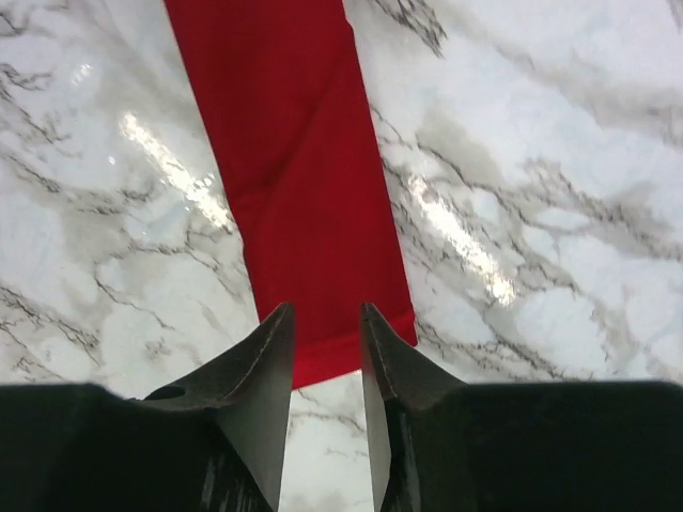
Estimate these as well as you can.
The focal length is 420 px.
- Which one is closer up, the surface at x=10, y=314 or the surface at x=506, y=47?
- the surface at x=506, y=47
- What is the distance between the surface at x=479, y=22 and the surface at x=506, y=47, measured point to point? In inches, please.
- 0.7 inches
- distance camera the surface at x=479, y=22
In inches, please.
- 8.3 inches
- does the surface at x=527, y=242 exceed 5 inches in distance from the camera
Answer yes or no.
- yes
